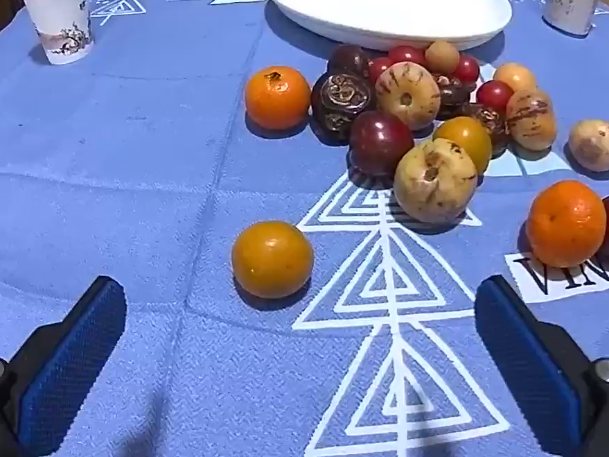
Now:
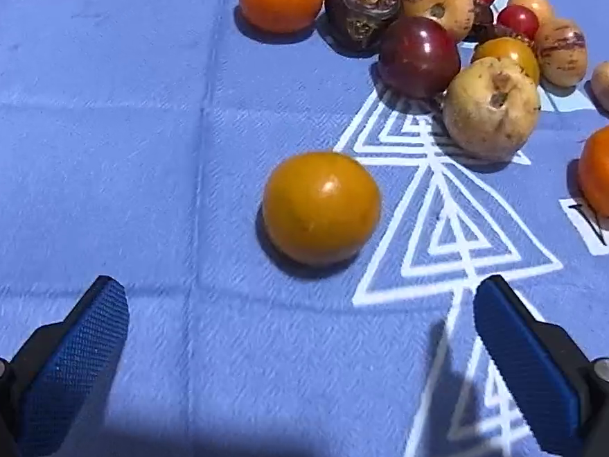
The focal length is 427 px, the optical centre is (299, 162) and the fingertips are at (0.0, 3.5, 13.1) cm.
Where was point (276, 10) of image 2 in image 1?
[269, 113]
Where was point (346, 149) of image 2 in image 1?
[312, 219]
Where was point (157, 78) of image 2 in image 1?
[182, 168]
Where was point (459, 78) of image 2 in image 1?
[403, 158]
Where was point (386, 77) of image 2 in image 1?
[352, 162]
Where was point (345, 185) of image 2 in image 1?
[282, 243]
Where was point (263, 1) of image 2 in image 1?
[259, 106]
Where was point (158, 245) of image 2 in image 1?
[165, 282]
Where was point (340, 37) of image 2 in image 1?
[324, 130]
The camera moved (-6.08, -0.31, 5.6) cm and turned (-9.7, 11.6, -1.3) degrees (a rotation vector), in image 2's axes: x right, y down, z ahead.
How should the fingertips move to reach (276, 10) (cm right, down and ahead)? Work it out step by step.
Match in image 1: (269, 113)
Lens distortion: small
With the camera's turn undone = (269, 113) rotated by (9.7, -11.6, 1.3) degrees = (179, 32)
Shift in x = 179 - 276 = -97 px
Pixels from centre = 179 - 299 = -120 px
Depth = (focal length × move right - pixels from centre × move ahead) / shift = (427 × (-6.08) - (-120) × 5.6) / (-97) = (-2596.16 - (-672)) / (-97) = -1924.16 / (-97) = 19.8 cm
Right of the camera ≈ -1.1 cm
Down from the camera ≈ -7.4 cm
Offset = (right, down, depth) - fingertips = (-1.1, -7.4, 19.8) - (0.0, 3.5, 13.1) = (-1.1, -10.9, 6.7) cm
If I closed now, would that point be between the fingertips? no
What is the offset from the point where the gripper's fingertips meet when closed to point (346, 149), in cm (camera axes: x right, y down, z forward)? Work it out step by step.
Match in image 1: (312, 219)
Lens distortion: small
With the camera's turn undone = (312, 219) rotated by (9.7, -11.6, 1.3) degrees = (224, 146)
Shift in x = 224 - 346 = -122 px
Pixels from centre = 224 - 299 = -75 px
Depth = (focal length × move right - pixels from centre × move ahead) / shift = (427 × (-6.08) - (-75) × 5.6) / (-122) = (-2596.16 - (-420)) / (-122) = -2176.16 / (-122) = 17.8 cm
Right of the camera = (x - centre x) × depth / focal length = (346 - 299) × 17.8 / 427 = 2.0 cm
Down from the camera = (y - centre y) × depth / focal length = (149 - 162) × 17.8 / 427 = -0.5 cm
Offset = (right, down, depth) - fingertips = (2.0, -0.5, 17.8) - (0.0, 3.5, 13.1) = (2.0, -4.0, 4.7) cm
If I closed now, would that point be between the fingertips? no
